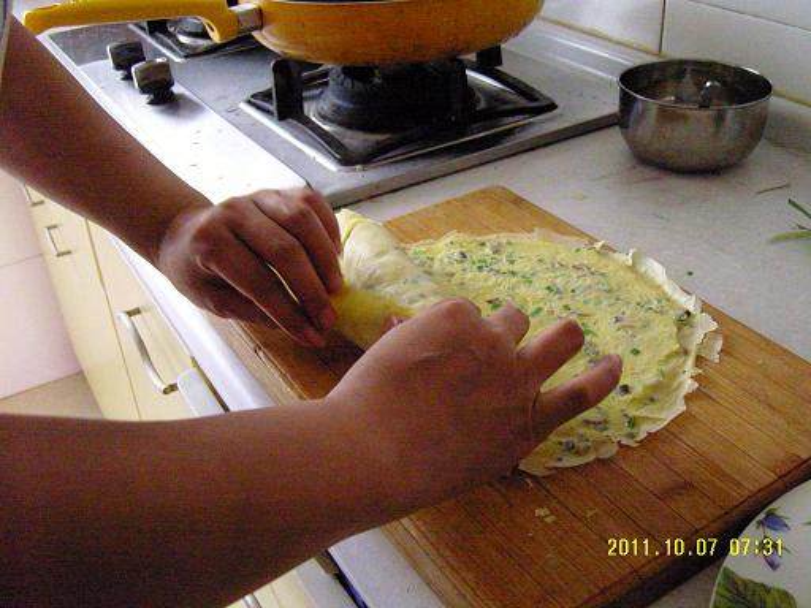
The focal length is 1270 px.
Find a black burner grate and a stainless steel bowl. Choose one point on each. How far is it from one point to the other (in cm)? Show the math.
Black burner grate: pixel (399, 136), depth ≈ 105.3 cm
Stainless steel bowl: pixel (692, 113), depth ≈ 97.8 cm
Gap in the image plane ≈ 22.7 cm
Depth gap = 105.3 - 97.8 = 7.5 cm
Straight-line distance = sqrt(gap in the image plane^2 + depth gap^2) = sqrt(22.7^2 + 7.5^2) = 23.9 cm
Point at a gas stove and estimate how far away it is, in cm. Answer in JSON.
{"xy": [363, 102], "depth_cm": 108.8}
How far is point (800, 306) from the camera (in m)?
0.872
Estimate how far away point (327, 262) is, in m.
0.847
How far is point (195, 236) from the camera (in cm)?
85.1
